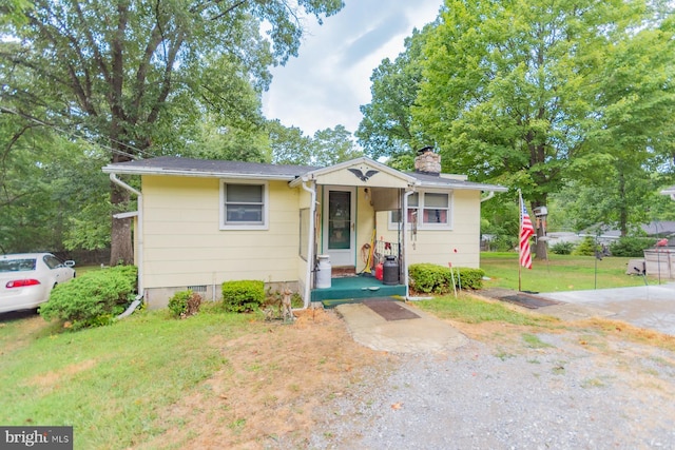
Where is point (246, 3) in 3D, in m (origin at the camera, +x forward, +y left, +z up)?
(10.95, 3.31, 8.04)

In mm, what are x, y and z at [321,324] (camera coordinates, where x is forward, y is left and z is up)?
(5148, 279, -1693)

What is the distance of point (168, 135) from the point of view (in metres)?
10.3

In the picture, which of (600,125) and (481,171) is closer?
(600,125)

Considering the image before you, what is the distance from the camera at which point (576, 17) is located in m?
11.6

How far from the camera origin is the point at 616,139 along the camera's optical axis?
11359 millimetres

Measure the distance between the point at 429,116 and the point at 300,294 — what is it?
1100 cm

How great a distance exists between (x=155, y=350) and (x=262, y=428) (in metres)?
2.52

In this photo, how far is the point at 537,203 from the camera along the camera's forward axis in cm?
1466

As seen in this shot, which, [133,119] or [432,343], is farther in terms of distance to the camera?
[133,119]

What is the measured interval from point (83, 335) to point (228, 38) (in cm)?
1153

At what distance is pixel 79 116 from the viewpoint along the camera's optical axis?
998cm

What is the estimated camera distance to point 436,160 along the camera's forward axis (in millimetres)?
9703

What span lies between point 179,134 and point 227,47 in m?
4.00

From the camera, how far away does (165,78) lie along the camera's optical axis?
34.7 ft

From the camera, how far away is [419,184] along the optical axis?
6961 mm

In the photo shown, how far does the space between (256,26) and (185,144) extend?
21.9 feet

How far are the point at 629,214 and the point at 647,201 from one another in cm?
193

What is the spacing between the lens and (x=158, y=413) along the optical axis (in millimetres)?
2721

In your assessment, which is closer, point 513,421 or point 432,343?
point 513,421

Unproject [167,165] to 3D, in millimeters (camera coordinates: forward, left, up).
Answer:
(6254, 3533, 1225)

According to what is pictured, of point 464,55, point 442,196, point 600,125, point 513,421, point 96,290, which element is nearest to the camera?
point 513,421

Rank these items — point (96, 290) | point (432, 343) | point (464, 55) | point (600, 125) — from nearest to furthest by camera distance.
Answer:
1. point (432, 343)
2. point (96, 290)
3. point (600, 125)
4. point (464, 55)
